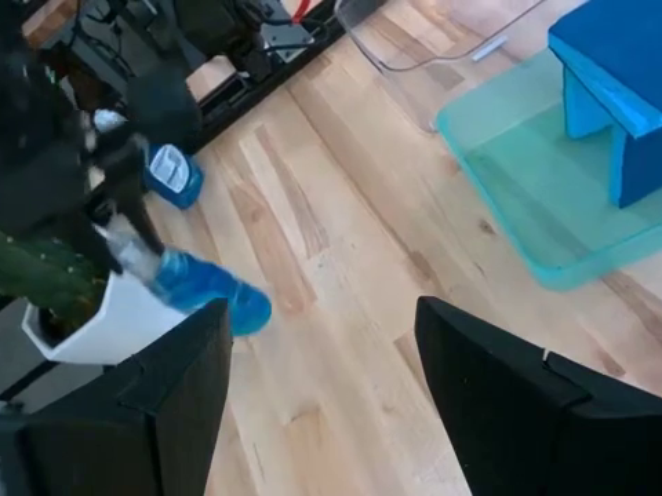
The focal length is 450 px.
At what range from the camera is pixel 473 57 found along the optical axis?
20.21 inches

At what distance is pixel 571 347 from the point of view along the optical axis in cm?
35.4

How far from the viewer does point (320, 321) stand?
17.80 inches

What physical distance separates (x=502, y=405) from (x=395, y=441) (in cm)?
33.1

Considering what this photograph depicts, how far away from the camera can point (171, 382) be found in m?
0.06

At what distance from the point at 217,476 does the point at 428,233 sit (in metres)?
0.31

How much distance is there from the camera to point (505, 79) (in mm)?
407

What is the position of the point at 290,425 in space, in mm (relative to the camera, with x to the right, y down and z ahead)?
(-39, 166, 419)

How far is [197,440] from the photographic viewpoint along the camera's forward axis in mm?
76

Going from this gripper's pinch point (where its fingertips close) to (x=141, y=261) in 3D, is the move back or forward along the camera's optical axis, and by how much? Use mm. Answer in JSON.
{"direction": "forward", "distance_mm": 207}

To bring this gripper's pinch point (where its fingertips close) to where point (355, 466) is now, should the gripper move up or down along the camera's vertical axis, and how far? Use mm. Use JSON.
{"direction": "down", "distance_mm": 166}

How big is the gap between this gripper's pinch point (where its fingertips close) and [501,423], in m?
0.04

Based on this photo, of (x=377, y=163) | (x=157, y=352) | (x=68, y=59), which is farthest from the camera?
(x=68, y=59)

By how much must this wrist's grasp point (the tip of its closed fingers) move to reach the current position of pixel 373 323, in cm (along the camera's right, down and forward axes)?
(3.8, 5.3, 31.9)

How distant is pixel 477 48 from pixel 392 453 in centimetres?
43.4

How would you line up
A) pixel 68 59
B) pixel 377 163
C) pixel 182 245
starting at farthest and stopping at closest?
pixel 68 59, pixel 182 245, pixel 377 163

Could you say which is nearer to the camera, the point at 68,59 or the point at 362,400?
the point at 362,400

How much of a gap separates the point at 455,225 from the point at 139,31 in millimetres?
2695

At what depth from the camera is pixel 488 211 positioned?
0.43 metres

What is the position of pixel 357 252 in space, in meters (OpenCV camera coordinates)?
(0.027, 0.005, 0.468)

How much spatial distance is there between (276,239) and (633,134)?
0.35 meters

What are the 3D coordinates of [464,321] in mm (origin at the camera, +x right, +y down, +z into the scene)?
(26, 15, 92)

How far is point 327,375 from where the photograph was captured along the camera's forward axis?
42.4 cm

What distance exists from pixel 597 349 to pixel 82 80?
1987mm

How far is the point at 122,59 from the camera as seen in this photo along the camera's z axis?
1.58m

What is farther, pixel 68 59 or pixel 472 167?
pixel 68 59

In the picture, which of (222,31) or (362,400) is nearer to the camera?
(362,400)
